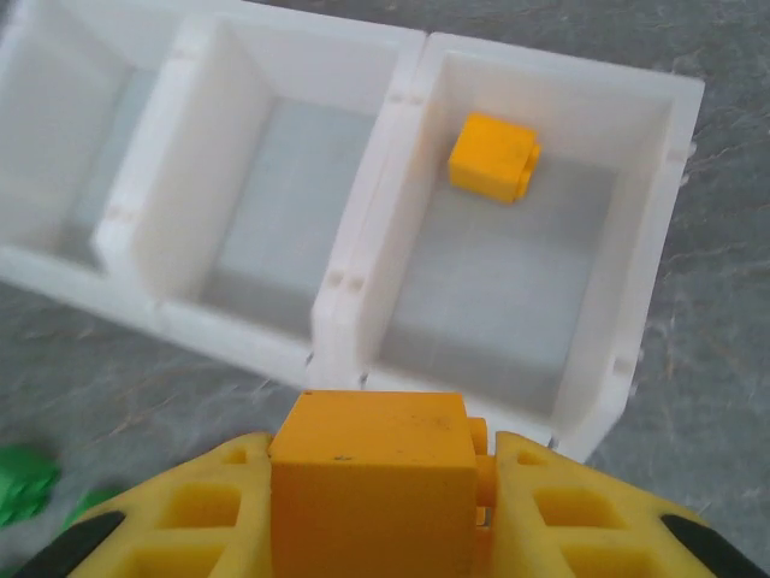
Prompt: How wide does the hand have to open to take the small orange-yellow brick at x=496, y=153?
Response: 44 millimeters.

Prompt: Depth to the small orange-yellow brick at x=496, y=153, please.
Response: 248 millimeters.

